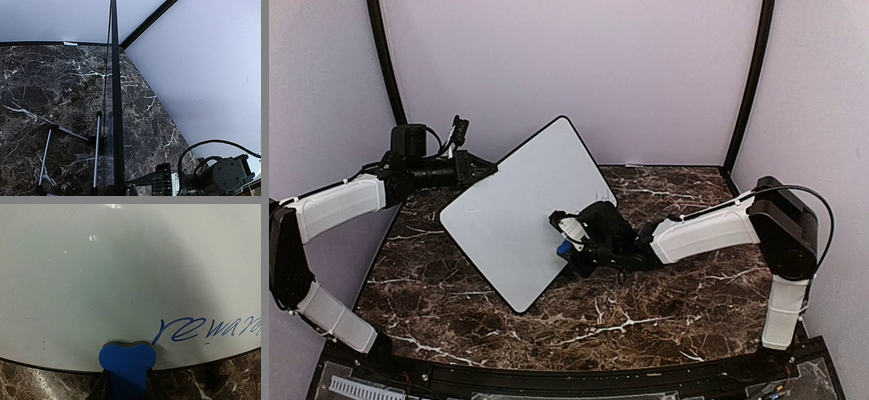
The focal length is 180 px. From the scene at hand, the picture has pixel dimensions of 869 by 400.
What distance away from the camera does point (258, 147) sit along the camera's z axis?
27.06 inches

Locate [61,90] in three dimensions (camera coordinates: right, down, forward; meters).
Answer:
(-0.179, -0.019, 0.435)

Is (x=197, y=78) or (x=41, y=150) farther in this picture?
(x=197, y=78)

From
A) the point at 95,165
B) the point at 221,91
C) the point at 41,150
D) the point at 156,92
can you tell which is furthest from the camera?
the point at 156,92

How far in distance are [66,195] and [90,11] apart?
1.755ft

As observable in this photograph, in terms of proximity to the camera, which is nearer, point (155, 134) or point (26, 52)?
point (26, 52)

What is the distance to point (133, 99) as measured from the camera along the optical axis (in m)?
0.665

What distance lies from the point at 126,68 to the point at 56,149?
506 mm

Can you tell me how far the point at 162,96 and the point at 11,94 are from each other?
28.12 inches

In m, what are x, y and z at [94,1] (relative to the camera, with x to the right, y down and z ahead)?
(-0.111, -0.308, 0.499)

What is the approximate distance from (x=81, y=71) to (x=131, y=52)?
1.515 ft

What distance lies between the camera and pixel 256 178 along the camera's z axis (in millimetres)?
695

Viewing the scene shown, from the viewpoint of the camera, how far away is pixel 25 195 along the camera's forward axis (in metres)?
0.237

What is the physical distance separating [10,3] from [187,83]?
0.771m

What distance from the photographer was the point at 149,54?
892 millimetres

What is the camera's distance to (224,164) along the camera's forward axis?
25.8 centimetres

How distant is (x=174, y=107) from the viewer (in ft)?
2.887

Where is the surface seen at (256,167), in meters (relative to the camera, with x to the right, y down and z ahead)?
(0.292, 0.157, 0.317)

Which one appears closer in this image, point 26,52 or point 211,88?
point 26,52

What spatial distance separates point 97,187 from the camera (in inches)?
13.81

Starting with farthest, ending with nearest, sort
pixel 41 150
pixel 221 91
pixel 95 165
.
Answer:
1. pixel 221 91
2. pixel 95 165
3. pixel 41 150

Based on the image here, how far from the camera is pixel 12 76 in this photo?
343mm

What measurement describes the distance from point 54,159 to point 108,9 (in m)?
0.520
